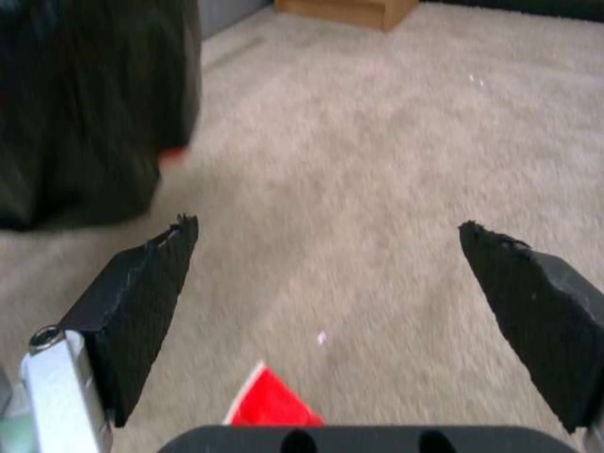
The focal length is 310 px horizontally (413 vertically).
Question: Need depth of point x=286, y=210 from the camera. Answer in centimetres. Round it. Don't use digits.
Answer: Forty-two centimetres

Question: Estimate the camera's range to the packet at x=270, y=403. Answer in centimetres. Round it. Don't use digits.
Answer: Twenty-three centimetres

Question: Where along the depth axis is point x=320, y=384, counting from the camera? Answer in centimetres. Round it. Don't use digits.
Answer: Twenty-seven centimetres

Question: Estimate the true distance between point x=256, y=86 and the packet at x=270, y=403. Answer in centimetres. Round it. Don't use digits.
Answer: Fifty-six centimetres

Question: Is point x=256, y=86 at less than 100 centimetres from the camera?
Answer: Yes

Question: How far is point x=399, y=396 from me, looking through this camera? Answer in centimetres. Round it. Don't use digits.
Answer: Twenty-six centimetres

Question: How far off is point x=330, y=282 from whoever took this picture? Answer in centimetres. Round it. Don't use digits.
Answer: Thirty-four centimetres

